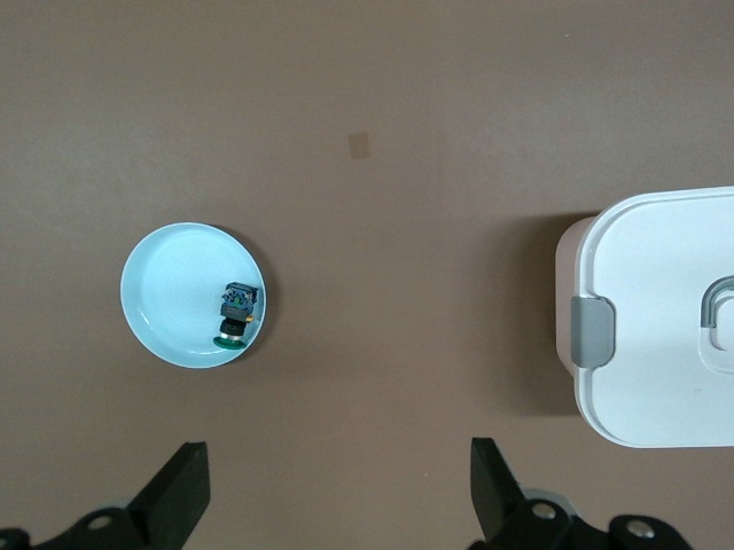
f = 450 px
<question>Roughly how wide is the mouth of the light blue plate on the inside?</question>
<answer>6.9 in.</answer>
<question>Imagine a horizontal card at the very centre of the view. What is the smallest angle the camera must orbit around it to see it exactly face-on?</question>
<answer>9 degrees.</answer>
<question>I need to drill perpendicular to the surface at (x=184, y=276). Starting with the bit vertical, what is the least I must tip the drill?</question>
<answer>2 degrees.</answer>
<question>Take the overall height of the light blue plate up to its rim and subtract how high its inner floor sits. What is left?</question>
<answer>0.6 in.</answer>
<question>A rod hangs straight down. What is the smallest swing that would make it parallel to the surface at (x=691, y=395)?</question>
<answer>87 degrees.</answer>
